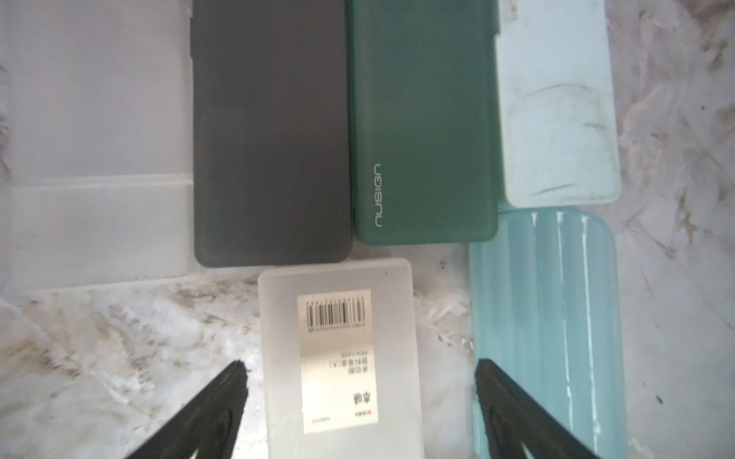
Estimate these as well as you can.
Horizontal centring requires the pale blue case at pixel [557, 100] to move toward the left.
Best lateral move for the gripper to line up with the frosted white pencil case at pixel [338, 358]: left.
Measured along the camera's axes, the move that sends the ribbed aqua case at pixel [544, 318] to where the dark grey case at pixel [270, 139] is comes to 13.3 cm to the left, 7.9 cm up and 1.8 cm back.
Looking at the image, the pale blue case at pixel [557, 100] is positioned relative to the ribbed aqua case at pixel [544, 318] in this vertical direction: up.
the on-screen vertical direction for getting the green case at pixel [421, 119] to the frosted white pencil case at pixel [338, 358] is down
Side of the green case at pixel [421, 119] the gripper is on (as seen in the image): left
